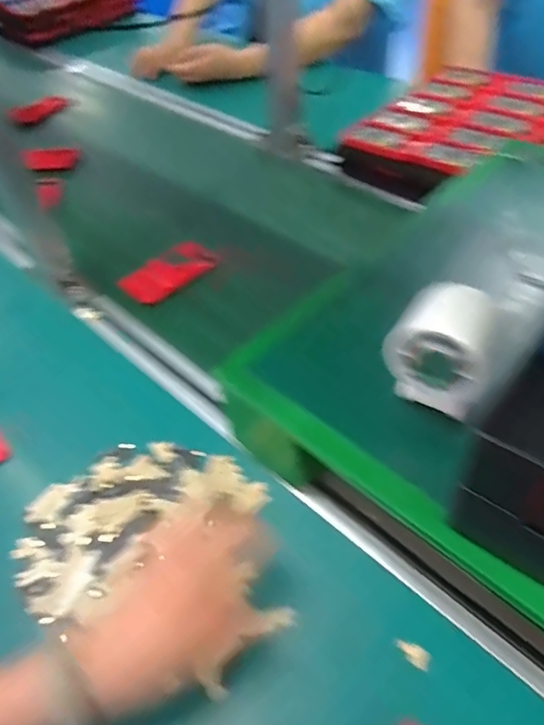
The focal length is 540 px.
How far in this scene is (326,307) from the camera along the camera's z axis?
1.585 ft

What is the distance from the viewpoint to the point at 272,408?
1.502ft

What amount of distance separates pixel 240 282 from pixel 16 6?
40.66 inches

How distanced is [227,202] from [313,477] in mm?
894

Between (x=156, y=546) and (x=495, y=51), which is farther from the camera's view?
(x=495, y=51)

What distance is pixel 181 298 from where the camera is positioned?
0.725 metres

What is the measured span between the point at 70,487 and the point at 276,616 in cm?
23.0

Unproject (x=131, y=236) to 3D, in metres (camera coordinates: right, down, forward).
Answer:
(-0.293, -0.263, 1.133)

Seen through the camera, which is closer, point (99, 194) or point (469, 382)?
point (469, 382)

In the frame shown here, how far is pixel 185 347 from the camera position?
2.602ft

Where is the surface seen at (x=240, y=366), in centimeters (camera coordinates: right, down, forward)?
(-2.7, 0.4, 46.1)

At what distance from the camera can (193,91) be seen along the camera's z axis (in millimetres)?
1138

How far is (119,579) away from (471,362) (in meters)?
0.341

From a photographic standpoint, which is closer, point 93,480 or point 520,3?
point 93,480

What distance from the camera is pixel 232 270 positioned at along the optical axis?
2.368 ft

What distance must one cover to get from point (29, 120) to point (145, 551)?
0.901 metres

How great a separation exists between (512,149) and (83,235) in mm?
761

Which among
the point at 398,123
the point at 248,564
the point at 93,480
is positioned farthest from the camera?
the point at 398,123

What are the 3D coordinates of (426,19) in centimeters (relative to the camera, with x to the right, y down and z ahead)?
(38.5, -85.6, 135.7)

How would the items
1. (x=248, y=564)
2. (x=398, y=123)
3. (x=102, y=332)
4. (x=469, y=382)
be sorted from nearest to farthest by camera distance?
(x=469, y=382)
(x=248, y=564)
(x=102, y=332)
(x=398, y=123)

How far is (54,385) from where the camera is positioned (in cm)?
89.0

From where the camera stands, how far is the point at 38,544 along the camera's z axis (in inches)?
19.12

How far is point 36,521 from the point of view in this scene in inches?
19.69
